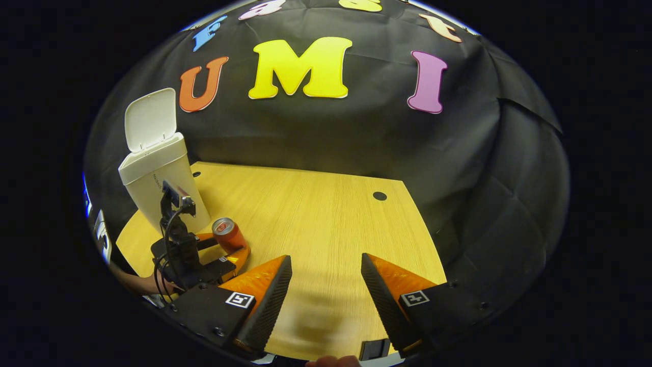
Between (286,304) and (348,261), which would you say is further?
(348,261)

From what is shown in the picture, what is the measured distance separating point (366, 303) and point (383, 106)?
63.1cm

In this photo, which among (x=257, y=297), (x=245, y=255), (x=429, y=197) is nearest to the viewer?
(x=257, y=297)

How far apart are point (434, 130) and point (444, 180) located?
275 mm

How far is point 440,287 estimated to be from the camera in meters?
0.06

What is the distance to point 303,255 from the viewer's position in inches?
14.14

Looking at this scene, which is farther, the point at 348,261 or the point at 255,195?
the point at 255,195

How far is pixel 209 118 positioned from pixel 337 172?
63.0 cm

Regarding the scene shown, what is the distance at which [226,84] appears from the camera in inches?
16.57

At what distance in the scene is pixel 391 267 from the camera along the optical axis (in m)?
0.11

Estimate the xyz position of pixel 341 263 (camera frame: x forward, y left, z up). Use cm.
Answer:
(34.7, -3.4, -20.2)

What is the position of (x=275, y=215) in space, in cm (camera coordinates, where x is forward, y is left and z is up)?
(46.5, 15.2, -9.1)

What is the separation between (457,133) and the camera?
1.556ft

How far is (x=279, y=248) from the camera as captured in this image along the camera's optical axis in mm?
367

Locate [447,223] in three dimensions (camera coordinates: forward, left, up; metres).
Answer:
(0.741, -0.710, -0.229)

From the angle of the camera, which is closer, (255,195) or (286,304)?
(286,304)

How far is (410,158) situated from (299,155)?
45.0 centimetres

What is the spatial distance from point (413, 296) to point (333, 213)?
17.14 inches

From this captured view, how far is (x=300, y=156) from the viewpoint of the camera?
2.061 ft

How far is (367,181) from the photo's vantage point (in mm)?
683

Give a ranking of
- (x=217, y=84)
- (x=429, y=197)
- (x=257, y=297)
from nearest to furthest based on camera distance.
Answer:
(x=257, y=297)
(x=217, y=84)
(x=429, y=197)

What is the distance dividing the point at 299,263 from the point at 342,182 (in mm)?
410

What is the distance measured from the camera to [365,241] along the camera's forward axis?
1.345ft
